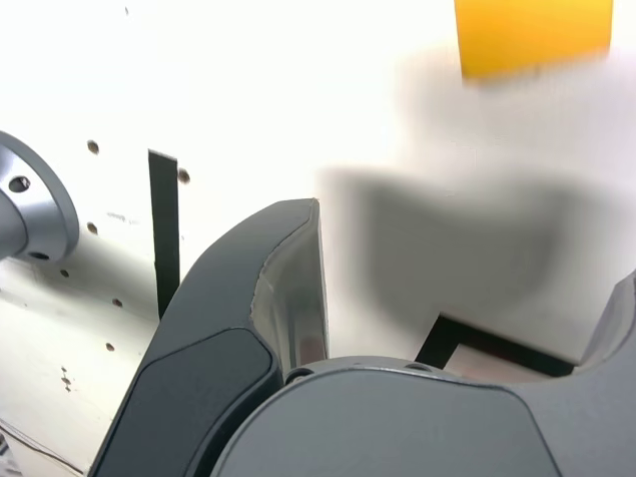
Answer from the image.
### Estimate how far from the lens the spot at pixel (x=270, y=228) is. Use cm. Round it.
10 centimetres.

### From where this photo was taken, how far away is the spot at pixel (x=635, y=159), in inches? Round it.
6 inches.

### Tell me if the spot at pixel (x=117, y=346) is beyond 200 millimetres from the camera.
Yes.

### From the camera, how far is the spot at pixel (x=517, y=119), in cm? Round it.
16 centimetres.

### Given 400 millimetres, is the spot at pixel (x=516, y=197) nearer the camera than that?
Yes.

